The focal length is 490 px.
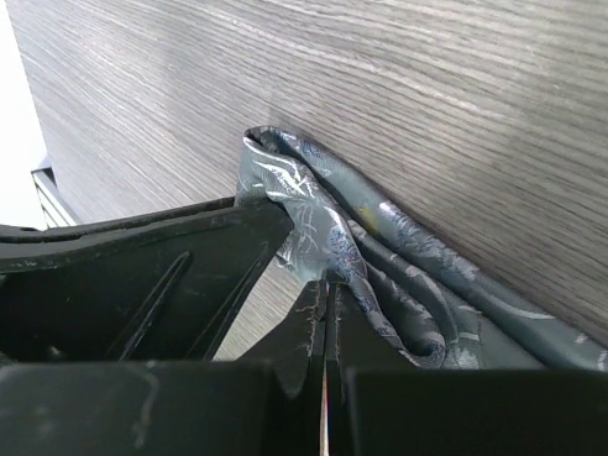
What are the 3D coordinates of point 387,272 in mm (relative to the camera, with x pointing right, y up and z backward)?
(24, -13, -139)

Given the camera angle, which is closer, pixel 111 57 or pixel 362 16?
pixel 362 16

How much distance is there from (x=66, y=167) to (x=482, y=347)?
400 mm

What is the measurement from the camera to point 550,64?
0.303 ft

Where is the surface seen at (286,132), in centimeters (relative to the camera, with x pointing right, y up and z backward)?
(-0.6, 3.2, -16.4)

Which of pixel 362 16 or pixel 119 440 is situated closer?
pixel 119 440

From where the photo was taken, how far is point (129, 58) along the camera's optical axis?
24.5 centimetres

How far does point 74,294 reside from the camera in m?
0.145

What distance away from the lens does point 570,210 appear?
0.324ft

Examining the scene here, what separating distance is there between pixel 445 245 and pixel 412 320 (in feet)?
0.075

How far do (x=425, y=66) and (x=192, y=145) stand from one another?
0.136 m

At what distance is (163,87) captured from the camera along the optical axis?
8.98 inches

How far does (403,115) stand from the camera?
0.411ft

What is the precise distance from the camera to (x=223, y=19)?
0.567 feet

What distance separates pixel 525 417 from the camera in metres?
0.032

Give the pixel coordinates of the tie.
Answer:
[435,299]

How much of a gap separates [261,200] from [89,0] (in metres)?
0.169

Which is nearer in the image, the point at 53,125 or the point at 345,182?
the point at 345,182
